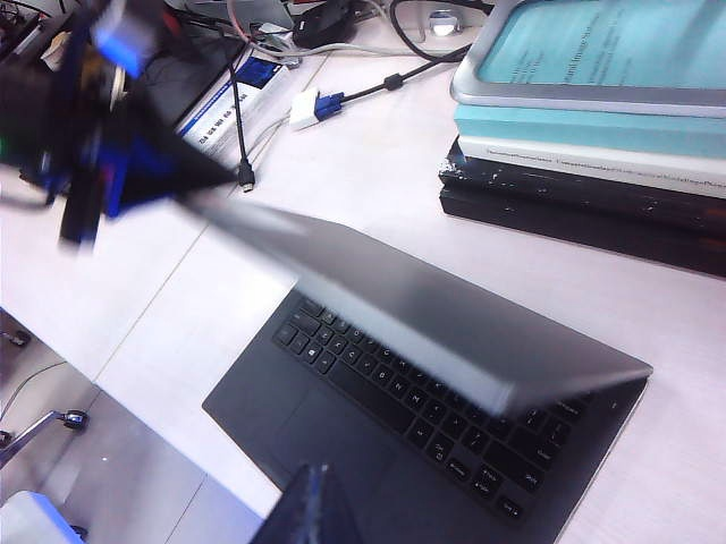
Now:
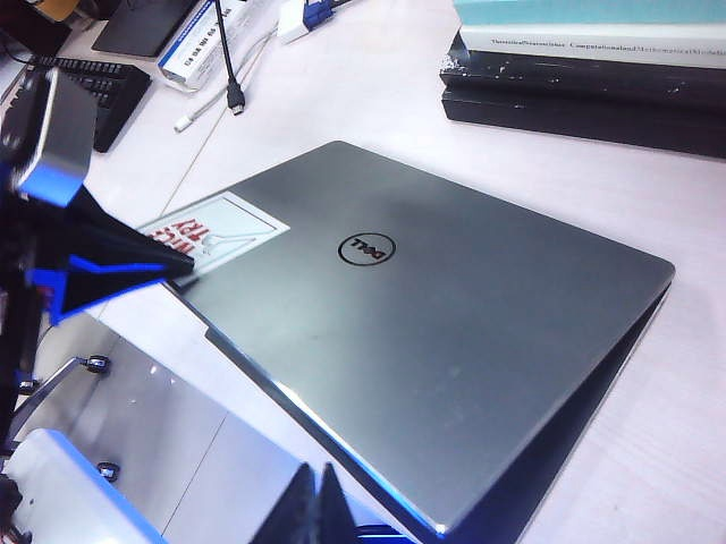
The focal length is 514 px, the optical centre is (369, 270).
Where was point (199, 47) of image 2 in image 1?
[214, 126]
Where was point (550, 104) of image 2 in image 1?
[538, 210]
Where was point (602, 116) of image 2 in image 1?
[584, 224]
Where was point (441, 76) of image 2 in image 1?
[440, 177]
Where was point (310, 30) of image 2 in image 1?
[320, 120]
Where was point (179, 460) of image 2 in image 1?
[151, 526]
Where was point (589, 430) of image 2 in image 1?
[572, 521]
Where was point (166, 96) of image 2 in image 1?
hidden
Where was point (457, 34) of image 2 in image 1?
[455, 142]
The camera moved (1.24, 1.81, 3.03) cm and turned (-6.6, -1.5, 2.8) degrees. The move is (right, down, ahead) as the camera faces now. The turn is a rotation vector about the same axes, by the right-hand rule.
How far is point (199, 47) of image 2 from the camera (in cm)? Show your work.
Same point in image 1: (214, 126)
Lens distortion: small
Corrected for the turn = (214, 126) rotated by (6.6, 1.5, -2.8) degrees = (214, 69)
Parallax in y = 69 - 47 = 22 px
Pixels from centre = 69 - 270 = -201 px
Depth = (focal length · move down - pixels from centre · move ahead) / parallax = (514 · 1.81 - (-201) · 3.03) / 22 = (930.34 - (-609.03)) / 22 = 1539.37 / 22 = 70.0 cm
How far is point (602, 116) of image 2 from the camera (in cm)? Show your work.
Same point in image 1: (584, 224)
Lens distortion: small
Corrected for the turn = (584, 224) rotated by (6.6, 1.5, -2.8) degrees = (600, 151)
Parallax in y = 151 - 116 = 35 px
Pixels from centre = 151 - 270 = -119 px
Depth = (focal length · move down - pixels from centre · move ahead) / parallax = (514 · 1.81 - (-119) · 3.03) / 35 = (930.34 - (-360.57)) / 35 = 1290.91 / 35 = 36.9 cm
